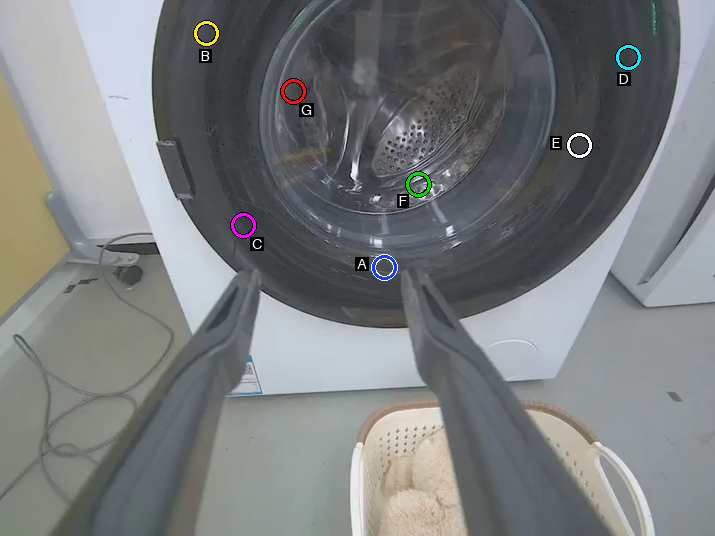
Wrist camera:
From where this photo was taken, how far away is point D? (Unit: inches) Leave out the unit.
12.5
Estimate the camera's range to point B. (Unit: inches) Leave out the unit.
11.6
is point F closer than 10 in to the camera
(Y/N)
N
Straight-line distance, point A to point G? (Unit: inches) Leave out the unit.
9.2
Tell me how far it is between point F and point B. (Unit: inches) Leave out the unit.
11.5
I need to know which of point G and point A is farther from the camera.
point A
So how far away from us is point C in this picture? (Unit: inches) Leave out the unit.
16.2
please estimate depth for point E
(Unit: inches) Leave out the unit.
15.1
